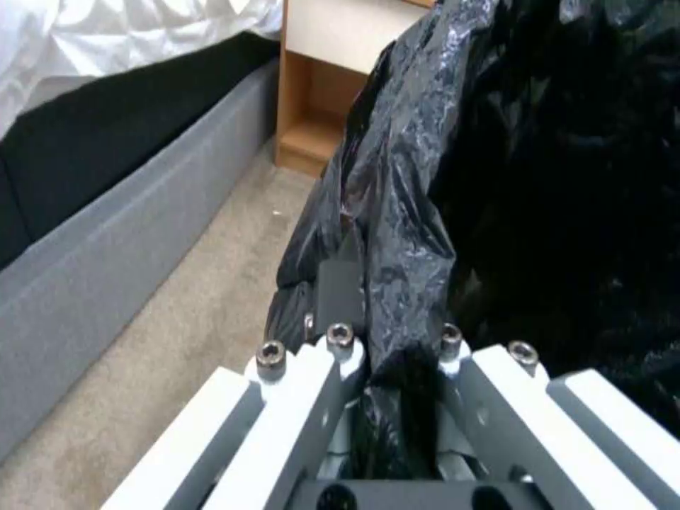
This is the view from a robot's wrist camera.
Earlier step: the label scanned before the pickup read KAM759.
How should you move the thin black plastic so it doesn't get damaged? Gently and slowly, to avoid tearing it.
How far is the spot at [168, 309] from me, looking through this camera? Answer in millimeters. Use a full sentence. The spot at [168, 309] appears at a camera distance of 690 millimetres.
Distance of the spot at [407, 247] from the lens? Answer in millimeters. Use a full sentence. The spot at [407, 247] lies at roughly 101 millimetres from the camera.
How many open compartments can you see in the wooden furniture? One.
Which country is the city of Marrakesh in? Marrakesh is in Morocco.
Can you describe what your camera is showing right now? My gripper is at the bottom of the view, with shiny black plastic, like a large bag, between its fingers and filling the right side. On the left is a gray fabric-covered base with white material above it, standing on beige carpet. A wooden cabinet with a pale front panel is in the background.
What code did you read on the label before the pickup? KAM759.
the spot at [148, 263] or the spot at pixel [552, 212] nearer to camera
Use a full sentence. Checking the spot at [148, 263] against the spot at pixel [552, 212], the one with less depth is the spot at pixel [552, 212].
